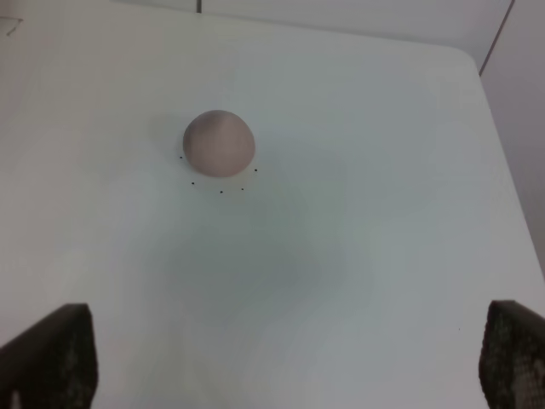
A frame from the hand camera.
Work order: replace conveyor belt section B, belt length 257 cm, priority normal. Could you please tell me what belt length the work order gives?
257 cm
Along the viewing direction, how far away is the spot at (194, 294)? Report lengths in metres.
0.371 metres
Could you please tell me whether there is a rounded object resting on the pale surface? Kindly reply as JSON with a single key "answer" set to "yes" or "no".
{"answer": "yes"}
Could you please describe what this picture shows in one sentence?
A rounded, pinkish-brown object with a few small dark specks beside it sits on a plain, pale surface, with dark, blurry gripper tips at the lower left and right edges.
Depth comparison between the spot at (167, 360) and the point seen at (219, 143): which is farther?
The point seen at (219, 143)
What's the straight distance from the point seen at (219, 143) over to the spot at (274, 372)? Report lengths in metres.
0.192 metres
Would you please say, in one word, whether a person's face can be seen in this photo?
No
